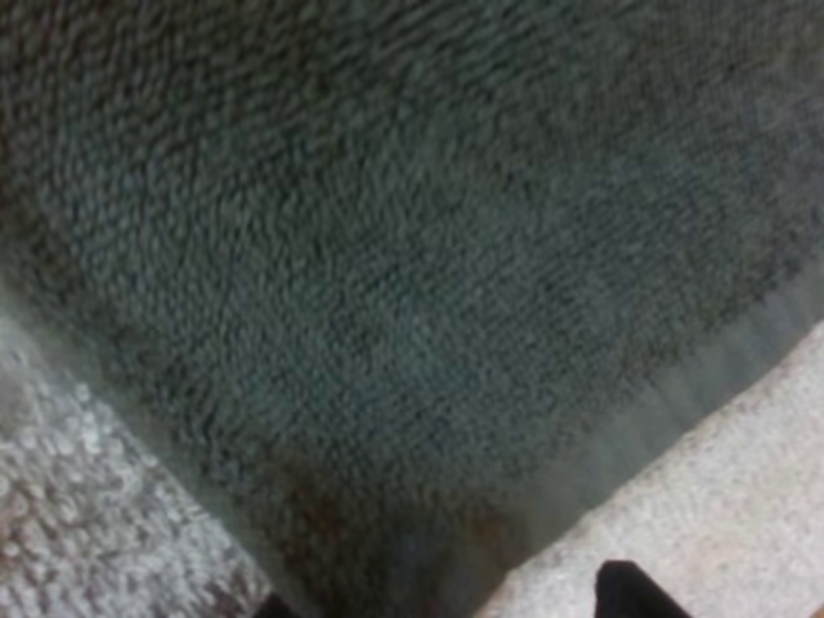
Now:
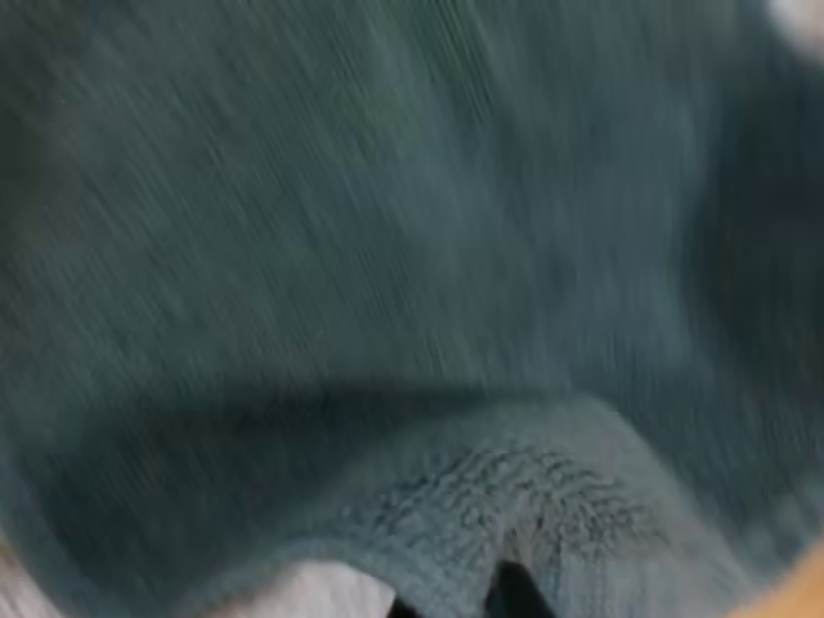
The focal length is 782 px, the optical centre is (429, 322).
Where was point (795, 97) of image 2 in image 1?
out of view
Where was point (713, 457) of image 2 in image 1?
out of view
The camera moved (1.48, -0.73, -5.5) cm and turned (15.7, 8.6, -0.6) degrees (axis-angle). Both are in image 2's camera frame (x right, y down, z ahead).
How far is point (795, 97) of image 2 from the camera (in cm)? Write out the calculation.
In image 1: out of view, so can't triangulate
Estimated depth ≈ 18.0 cm
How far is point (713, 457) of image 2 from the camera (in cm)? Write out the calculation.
In image 1: out of view, so can't triangulate
Estimated depth ≈ 17.0 cm
